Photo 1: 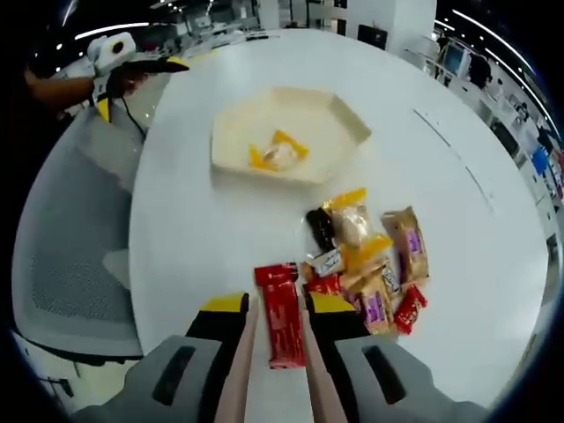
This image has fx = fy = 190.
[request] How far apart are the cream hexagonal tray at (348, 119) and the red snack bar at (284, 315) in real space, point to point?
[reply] 26.0 cm
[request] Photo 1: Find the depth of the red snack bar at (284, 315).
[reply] 13.8 cm
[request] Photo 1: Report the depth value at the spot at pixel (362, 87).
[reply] 33.8 cm
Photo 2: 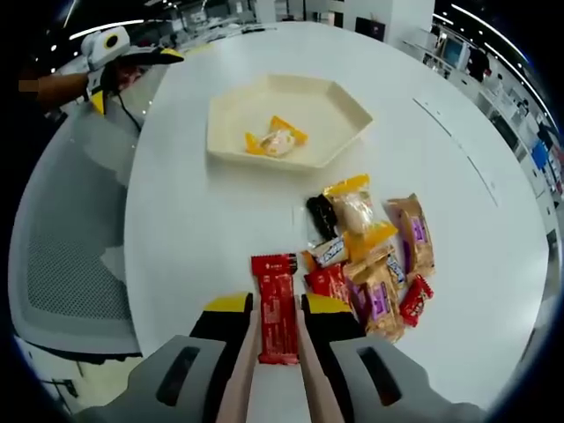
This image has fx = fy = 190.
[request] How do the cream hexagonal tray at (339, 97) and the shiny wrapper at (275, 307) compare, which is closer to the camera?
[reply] the shiny wrapper
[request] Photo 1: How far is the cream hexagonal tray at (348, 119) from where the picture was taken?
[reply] 23.5 cm
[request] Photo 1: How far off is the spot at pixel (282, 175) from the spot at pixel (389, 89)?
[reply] 44.1 cm
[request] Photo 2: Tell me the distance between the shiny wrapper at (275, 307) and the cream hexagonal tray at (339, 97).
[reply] 28.2 cm
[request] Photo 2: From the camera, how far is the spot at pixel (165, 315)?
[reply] 13.9 cm
